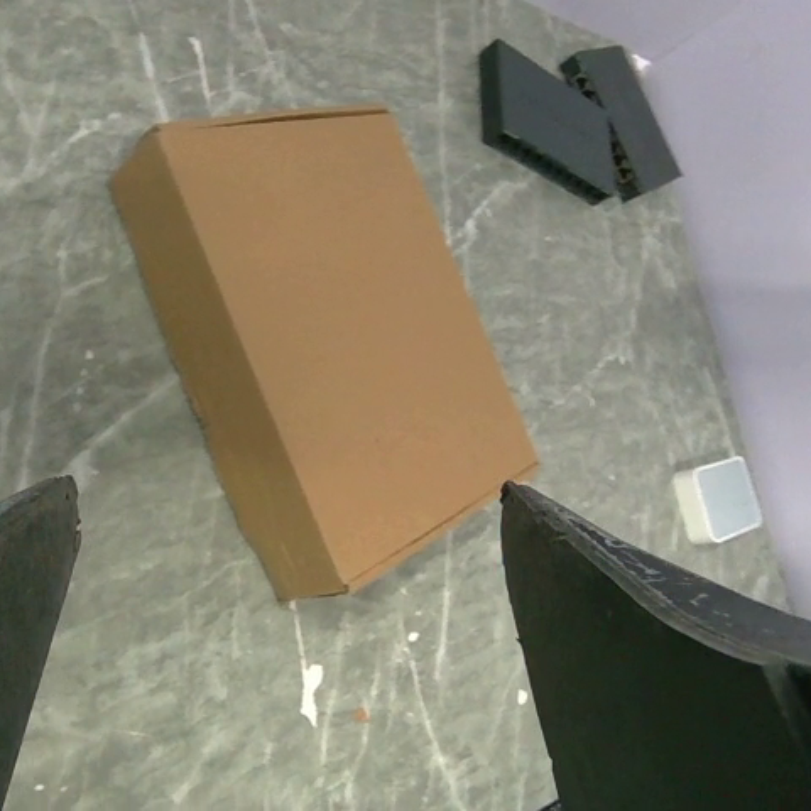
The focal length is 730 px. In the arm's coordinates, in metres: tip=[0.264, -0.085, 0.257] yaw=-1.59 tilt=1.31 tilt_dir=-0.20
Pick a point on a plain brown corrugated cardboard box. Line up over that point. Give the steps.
Plain brown corrugated cardboard box: pixel (330, 350)
Spot straight below the gripper: (9, 598)
Offset right in the picture ~ 0.132 m
Offset up in the picture ~ 0.138 m
Picture right, in the arm's axes = (cos(yaw), sin(yaw)) = (cos(-1.59), sin(-1.59)) = (-0.019, -1.000)
Picture up, in the arm's axes = (-sin(yaw), cos(yaw)) = (1.000, -0.019)
Move = offset right * picture right + offset up * picture up = 0.132 * (-0.019, -1.000) + 0.138 * (1.000, -0.019) = (0.135, -0.135) m
New position = tip + move = (0.264, -0.085) + (0.135, -0.135) = (0.399, -0.220) m
Length of the move = sqrt(0.135**2 + (-0.135)**2) = 0.191 m
Lined up before moving (within 0.02 m)? 0.191 >= 0.02, so no
